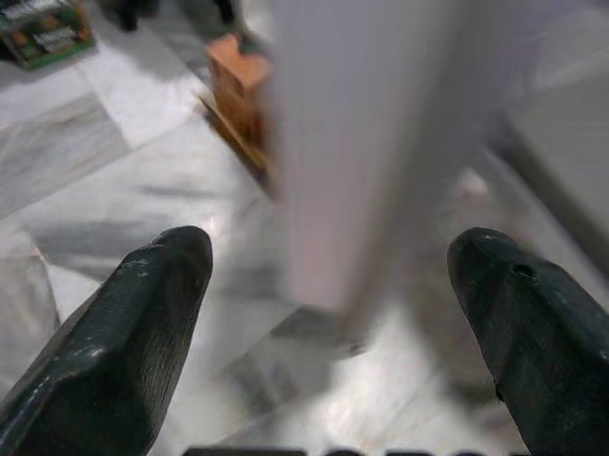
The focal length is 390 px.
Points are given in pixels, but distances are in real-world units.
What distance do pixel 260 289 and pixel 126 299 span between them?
0.769 metres

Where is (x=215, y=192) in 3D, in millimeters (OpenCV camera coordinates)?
(-216, -84, 921)

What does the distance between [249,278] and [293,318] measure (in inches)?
5.05

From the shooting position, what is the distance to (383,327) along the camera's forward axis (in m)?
0.775

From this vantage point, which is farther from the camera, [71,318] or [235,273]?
[235,273]

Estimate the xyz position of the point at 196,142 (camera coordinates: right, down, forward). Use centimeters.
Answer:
(-28.4, -22.2, 100.1)

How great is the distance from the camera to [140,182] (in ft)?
3.060

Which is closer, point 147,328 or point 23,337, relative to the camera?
point 147,328

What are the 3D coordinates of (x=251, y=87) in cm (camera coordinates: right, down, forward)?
(-12.1, -30.9, 85.3)

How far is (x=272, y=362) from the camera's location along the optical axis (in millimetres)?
738

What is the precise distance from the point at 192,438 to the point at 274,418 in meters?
0.144

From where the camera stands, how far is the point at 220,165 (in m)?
0.960

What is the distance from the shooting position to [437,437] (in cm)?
67.0

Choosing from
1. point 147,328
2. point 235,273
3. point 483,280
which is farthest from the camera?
point 235,273

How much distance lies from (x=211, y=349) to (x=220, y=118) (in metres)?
0.557

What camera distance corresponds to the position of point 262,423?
26.81 inches

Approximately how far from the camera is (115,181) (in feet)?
3.066

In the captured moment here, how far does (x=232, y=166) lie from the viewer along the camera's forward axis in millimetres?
959

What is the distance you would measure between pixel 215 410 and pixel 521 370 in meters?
0.718

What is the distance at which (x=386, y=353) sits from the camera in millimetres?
745

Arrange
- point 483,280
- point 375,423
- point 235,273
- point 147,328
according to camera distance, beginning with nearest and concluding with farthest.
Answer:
1. point 147,328
2. point 483,280
3. point 375,423
4. point 235,273

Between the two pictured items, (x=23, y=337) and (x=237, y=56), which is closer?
(x=23, y=337)
